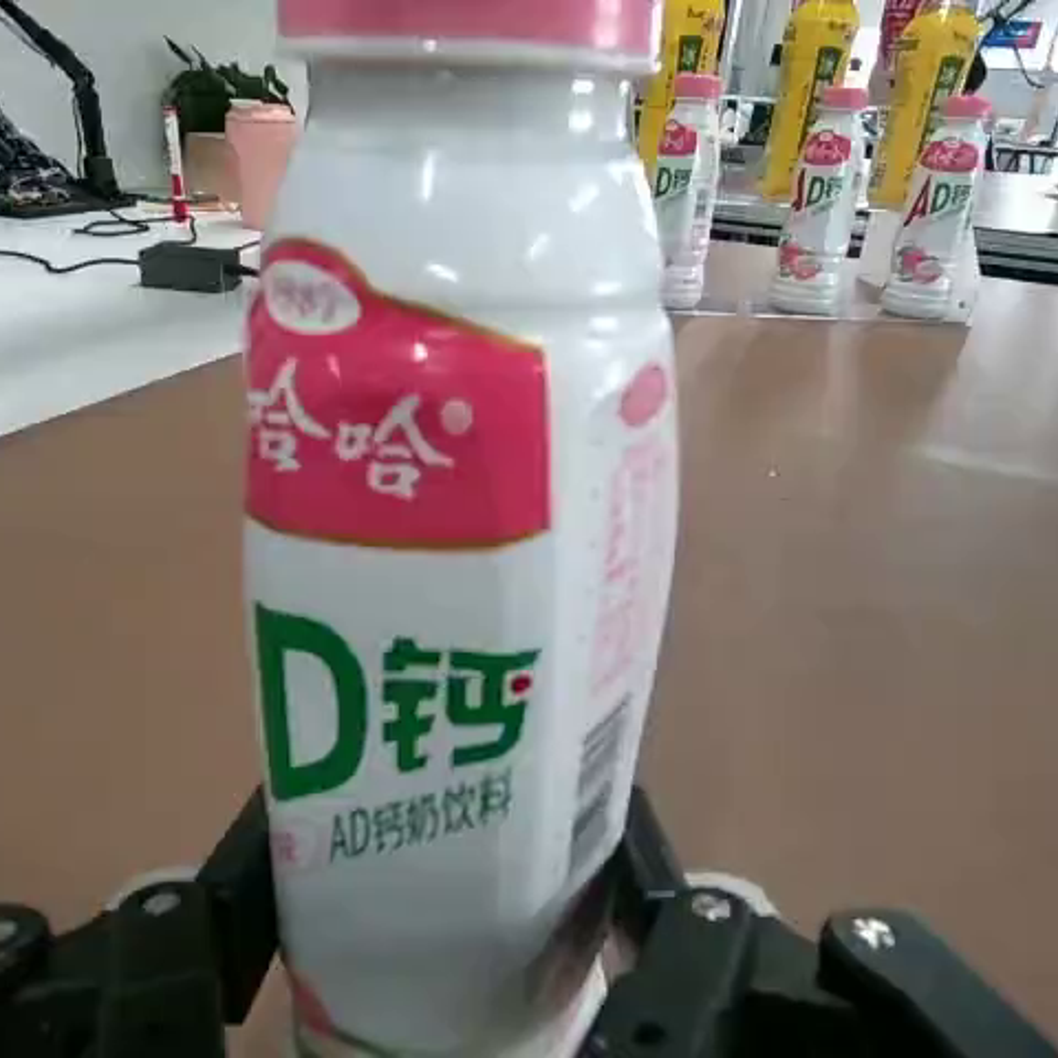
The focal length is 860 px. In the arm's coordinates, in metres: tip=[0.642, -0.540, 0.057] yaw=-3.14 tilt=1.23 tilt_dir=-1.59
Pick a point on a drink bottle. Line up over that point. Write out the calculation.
Drink bottle: at (457, 508)
Spot straight below the gripper: (449, 1017)
Error right in the image ≈ 0.001 m
Error up in the image ≈ -0.044 m (as if seen from straight overhead; perspective puts the point's pixel above the landing spot)
Image right, in the arm's axes = (cos(yaw), sin(yaw)) = (cos(-3.14), sin(-3.14)) = (-1.000, -0.002)
Image up, in the arm's axes = (-sin(yaw), cos(yaw)) = (0.002, -1.000)
Move = error right * image right + error up * image up = 0.001 * (-1.000, -0.002) + (-0.044) * (0.002, -1.000) = (-0.001, 0.044) m
New position = tip + move = (0.642, -0.540) + (-0.001, 0.044) = (0.641, -0.496) m
Distance to move = sqrt((-0.001)^2 + 0.044^2) = 0.044 m
Lined up before the move (within 0.02 m)? 0.044 >= 0.02, so no
